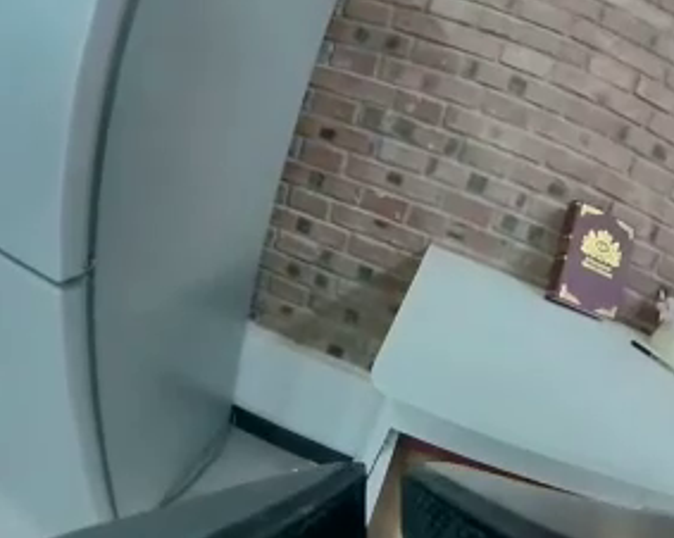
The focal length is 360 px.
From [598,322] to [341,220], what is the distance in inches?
24.72

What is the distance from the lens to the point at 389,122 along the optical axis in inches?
30.51

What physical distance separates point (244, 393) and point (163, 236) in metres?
0.70

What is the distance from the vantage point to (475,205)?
763 millimetres

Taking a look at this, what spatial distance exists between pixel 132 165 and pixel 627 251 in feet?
2.93

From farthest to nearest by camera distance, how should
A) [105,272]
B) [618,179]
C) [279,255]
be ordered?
[279,255] → [618,179] → [105,272]

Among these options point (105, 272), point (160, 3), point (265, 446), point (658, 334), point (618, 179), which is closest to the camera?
point (160, 3)

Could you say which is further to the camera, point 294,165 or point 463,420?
point 294,165

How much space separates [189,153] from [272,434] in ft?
2.91

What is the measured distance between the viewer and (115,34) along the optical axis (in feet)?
0.95

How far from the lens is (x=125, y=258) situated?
44.2 cm

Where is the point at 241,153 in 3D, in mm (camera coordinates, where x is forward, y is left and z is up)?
(619, 170, 204)

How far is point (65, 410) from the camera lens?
40.7cm

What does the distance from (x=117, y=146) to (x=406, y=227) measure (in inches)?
24.15

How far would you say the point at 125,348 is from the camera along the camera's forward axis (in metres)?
0.49

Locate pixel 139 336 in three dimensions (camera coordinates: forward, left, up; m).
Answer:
(0.523, 0.308, -0.103)

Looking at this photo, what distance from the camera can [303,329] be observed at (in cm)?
97.2

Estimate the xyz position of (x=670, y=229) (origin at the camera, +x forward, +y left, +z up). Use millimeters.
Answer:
(630, -768, 99)

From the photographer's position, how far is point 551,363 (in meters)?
0.39

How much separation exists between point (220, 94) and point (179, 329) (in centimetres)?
40.8

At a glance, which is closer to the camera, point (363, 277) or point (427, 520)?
point (427, 520)

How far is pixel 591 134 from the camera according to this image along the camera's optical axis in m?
0.65
